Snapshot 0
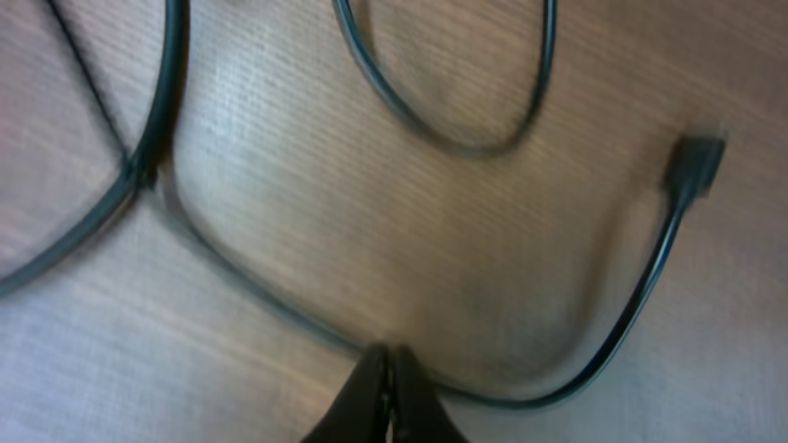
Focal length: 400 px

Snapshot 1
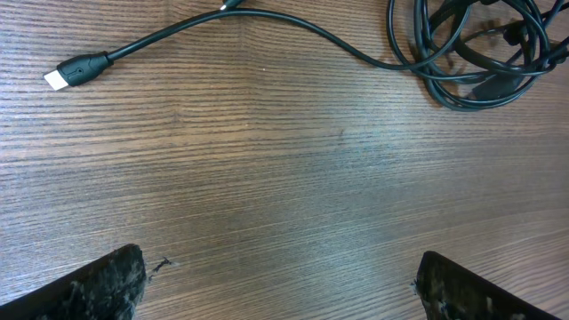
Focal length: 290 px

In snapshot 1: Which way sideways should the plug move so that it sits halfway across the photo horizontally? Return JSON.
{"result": "right"}

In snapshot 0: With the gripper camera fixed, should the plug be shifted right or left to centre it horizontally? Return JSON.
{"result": "left"}

